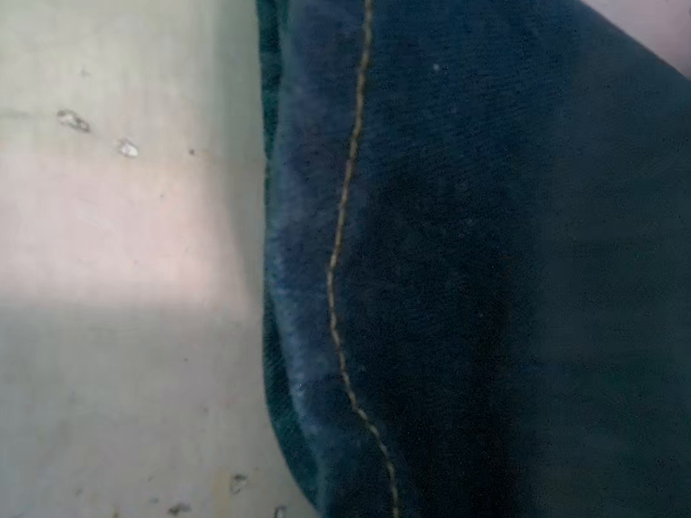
Of the surface at (476, 178) and the surface at (587, 46), the more distant from the viewpoint is the surface at (587, 46).
The camera sees the surface at (160, 299) at a depth of 8.4 centimeters.
Relative to the camera, the surface at (478, 9) sits at a depth of 10.4 centimeters.
Of the surface at (323, 153) and the surface at (637, 29), the camera is farther from the surface at (637, 29).
Straight-line distance, the surface at (637, 29) to the surface at (5, 515): 21.1 centimeters.
The estimated depth of the surface at (5, 515) from the camera is 7.1 centimeters.
